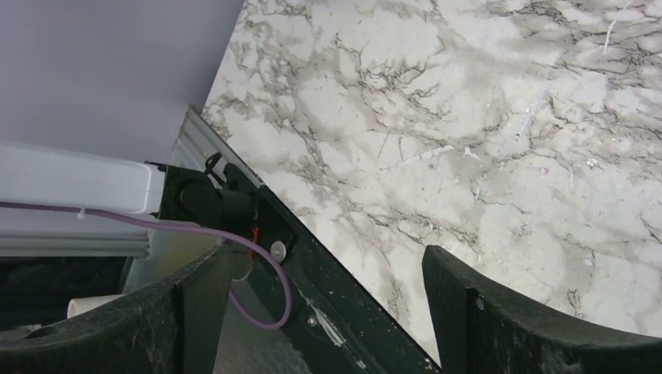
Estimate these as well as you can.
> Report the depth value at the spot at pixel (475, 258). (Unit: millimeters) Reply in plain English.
The distance between the lens and the spot at pixel (475, 258) is 347 mm.
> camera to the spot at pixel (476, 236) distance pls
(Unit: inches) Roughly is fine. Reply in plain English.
The camera is separated from the spot at pixel (476, 236) by 14 in.
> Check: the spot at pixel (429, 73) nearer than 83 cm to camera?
Yes
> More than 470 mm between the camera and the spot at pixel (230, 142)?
Yes
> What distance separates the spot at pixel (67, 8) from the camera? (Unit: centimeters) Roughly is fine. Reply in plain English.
The spot at pixel (67, 8) sits 58 cm from the camera.
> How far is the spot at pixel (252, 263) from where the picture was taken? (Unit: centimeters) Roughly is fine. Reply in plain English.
The z-distance from the camera to the spot at pixel (252, 263) is 57 cm.
